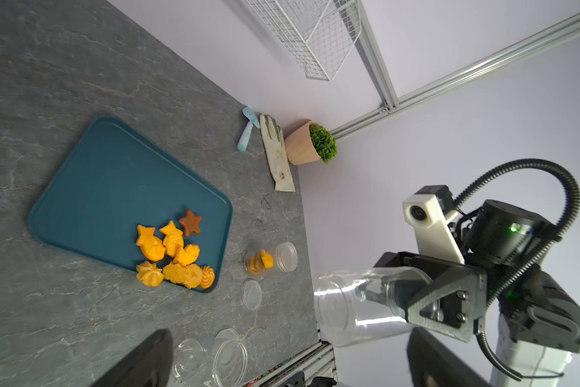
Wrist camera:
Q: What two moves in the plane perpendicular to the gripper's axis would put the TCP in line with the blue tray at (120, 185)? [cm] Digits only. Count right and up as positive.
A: [-26.8, -5.7]
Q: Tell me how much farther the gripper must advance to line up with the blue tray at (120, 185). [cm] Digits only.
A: 30.1
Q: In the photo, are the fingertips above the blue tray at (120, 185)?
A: no
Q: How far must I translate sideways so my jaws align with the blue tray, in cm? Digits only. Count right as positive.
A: -26.8
